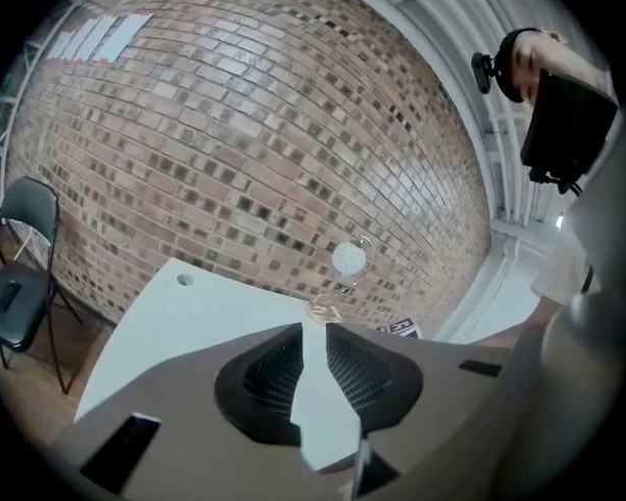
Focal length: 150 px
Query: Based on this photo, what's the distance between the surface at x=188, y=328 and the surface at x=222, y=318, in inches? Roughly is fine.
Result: 4 inches
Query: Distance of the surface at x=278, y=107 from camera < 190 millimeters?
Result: no
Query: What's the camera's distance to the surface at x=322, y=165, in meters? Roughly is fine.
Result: 0.55 meters
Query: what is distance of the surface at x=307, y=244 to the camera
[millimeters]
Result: 671 millimeters
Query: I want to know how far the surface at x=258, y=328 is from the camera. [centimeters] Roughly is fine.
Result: 45 centimeters
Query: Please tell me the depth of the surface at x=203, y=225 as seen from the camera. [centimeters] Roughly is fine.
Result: 50 centimeters
